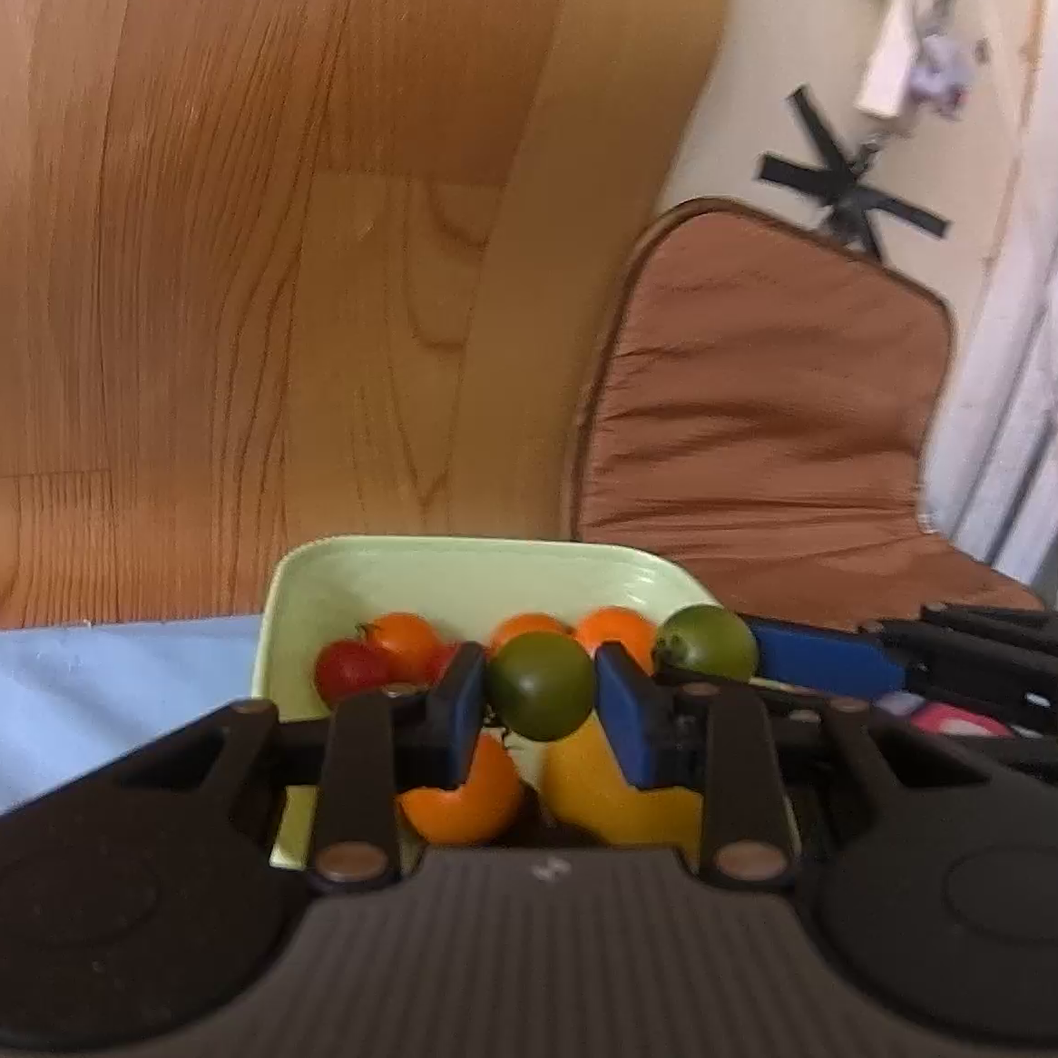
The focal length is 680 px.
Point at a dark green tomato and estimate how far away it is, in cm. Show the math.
Pixel: (541, 687)
Endpoints: (540, 631), (540, 741)
Apparent size = 741 - 631 = 110 px
Real size ≈ 2.6 cm
Depth = focal length × real size / apparent size = 680 × 2.6 / 110 = 16.1 cm
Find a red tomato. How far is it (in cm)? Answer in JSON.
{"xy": [350, 669], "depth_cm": 23.6}
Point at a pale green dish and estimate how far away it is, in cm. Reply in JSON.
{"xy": [371, 569], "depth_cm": 27.7}
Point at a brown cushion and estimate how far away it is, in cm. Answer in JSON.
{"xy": [761, 396], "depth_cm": 42.1}
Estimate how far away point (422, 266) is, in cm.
30.3
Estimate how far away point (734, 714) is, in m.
0.096
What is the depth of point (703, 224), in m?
0.356
